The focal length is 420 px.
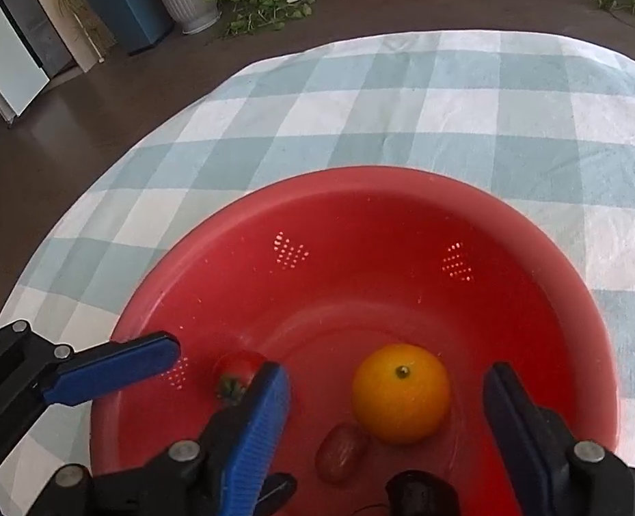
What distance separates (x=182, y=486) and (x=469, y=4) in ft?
5.51

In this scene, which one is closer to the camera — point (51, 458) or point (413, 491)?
point (413, 491)

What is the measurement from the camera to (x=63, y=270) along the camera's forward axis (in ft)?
1.02

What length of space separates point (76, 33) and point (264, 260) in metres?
3.04

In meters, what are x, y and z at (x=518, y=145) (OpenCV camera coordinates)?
(0.122, -0.071, 0.231)

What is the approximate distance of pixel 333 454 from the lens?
15.9 centimetres

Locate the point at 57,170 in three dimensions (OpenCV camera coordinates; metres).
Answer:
(-1.254, -0.408, 1.684)

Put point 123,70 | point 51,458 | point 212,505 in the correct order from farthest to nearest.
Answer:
1. point 123,70
2. point 51,458
3. point 212,505

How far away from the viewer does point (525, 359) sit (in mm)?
135

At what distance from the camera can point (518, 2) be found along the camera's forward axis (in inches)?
47.97

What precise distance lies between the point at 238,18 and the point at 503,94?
185.8 centimetres

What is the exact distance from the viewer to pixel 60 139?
6.200 feet

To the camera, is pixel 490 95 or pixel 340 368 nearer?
pixel 340 368

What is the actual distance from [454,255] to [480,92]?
0.553ft

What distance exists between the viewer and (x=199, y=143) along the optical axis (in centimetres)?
34.0

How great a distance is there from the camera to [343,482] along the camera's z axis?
15.8 centimetres

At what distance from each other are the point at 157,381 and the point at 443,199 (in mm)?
147

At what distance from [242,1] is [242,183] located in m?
1.91

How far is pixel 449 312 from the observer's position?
17.7 centimetres

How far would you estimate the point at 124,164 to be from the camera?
0.37m

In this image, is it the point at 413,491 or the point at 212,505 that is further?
the point at 413,491

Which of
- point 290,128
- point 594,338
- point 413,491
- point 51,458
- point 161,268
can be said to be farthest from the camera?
point 290,128

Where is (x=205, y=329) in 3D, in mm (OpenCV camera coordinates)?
(-55, 34, 196)
